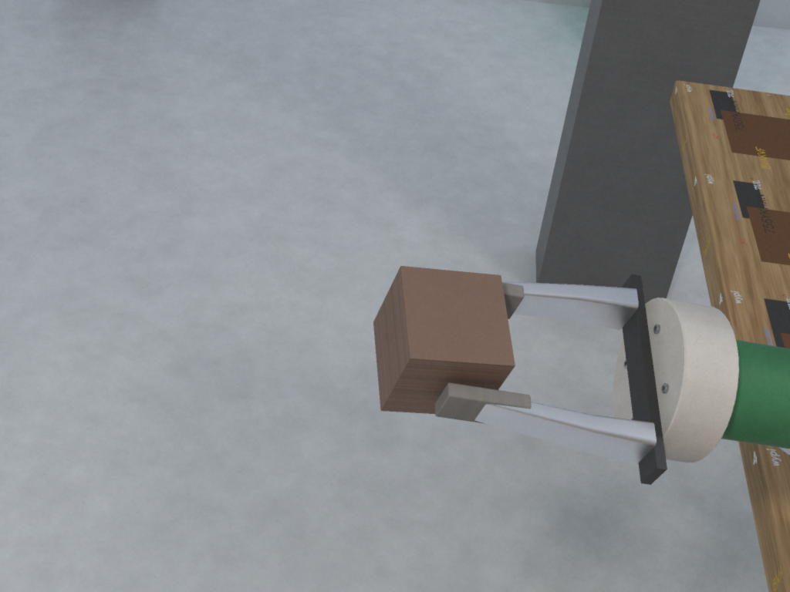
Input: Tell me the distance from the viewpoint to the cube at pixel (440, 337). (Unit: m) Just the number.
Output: 0.53
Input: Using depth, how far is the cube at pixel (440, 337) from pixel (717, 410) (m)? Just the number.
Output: 0.14
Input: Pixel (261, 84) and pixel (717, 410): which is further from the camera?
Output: pixel (261, 84)
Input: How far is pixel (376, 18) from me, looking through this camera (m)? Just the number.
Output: 3.16
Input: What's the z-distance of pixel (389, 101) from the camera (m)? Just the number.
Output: 2.80
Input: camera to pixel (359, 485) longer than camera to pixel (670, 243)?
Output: No
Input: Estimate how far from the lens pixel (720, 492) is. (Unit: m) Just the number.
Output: 1.89
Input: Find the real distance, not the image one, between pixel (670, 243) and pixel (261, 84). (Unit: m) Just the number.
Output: 1.12
